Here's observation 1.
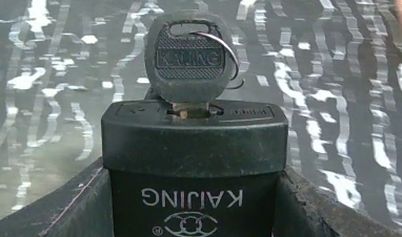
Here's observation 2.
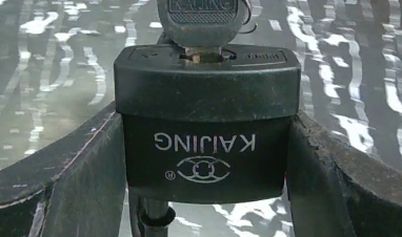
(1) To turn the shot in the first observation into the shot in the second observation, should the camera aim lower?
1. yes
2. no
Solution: 1. yes
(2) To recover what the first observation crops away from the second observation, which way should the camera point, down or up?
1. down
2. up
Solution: 1. down
